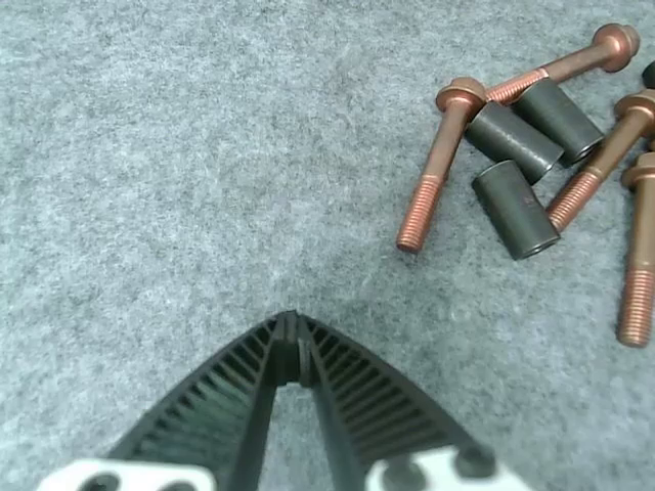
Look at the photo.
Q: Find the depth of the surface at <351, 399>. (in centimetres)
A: 9.4cm.
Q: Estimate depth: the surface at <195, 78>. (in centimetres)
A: Estimated at 19.7cm.
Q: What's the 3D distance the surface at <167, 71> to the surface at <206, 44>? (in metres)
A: Roughly 0.021m in a straight line.
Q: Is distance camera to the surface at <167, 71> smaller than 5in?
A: Nope
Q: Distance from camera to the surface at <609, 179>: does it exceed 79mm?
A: Yep
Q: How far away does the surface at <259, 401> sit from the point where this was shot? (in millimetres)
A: About 94mm.
